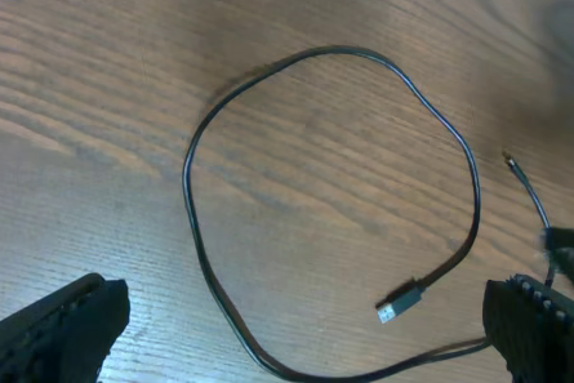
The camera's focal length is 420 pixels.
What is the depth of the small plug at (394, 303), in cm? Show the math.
Actual size ~ 4.3 cm
Opposite edges: (378, 315), (421, 286)
Size in the image = sqrt((421 - 378)**2 + (315 - 286)**2) = 52 px
Distance = focal length * actual size / size in the image = 420 * 4.3 / 52 = 34.7 cm
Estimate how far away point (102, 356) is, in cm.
9.7
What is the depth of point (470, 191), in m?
0.373
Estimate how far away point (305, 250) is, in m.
0.328
